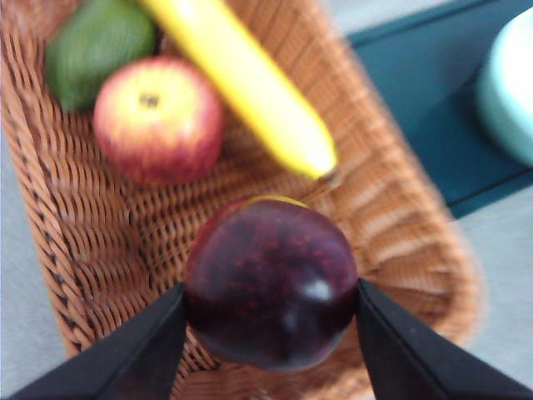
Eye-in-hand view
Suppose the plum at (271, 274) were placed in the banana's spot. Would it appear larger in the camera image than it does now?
No.
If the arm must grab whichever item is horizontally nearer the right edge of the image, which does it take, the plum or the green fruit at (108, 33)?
The plum.
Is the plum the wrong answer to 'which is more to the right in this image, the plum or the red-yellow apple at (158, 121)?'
No.
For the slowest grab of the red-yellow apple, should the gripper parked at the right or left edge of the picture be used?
Right.
